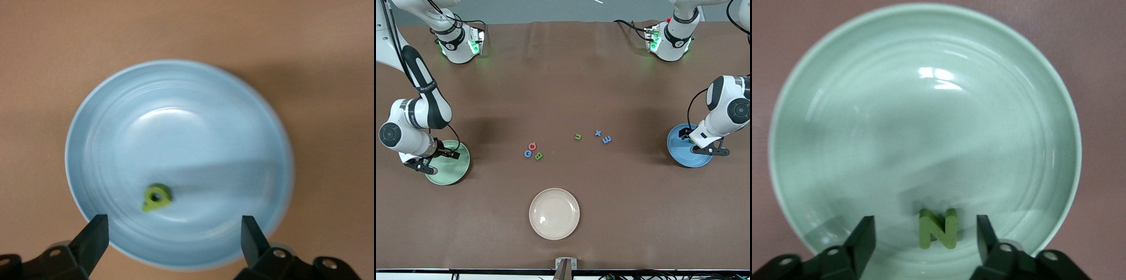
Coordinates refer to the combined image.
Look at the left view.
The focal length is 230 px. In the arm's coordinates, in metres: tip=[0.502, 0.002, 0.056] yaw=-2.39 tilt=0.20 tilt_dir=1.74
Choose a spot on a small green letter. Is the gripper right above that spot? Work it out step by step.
Small green letter: at (157, 197)
Spot straight below the gripper: (185, 190)
Error right in the image ≈ -0.028 m
Error up in the image ≈ -0.008 m
Image right, in the arm's axes = (cos(yaw), sin(yaw)) = (cos(-2.39), sin(-2.39)) = (-0.731, -0.683)
Image up, in the arm's axes = (-sin(yaw), cos(yaw)) = (0.683, -0.731)
Move = error right × image right + error up × image up = -0.028 × (-0.731, -0.683) + (-0.008) × (0.683, -0.731) = (0.015, 0.025) m
Goal = tip + move = (0.502, 0.002) + (0.015, 0.025) = (0.517, 0.027) m
Length of the move = √(0.015² + 0.025²) = 0.029 m
Lined up (within 0.02 m)? 0.029 ≥ 0.02, so no
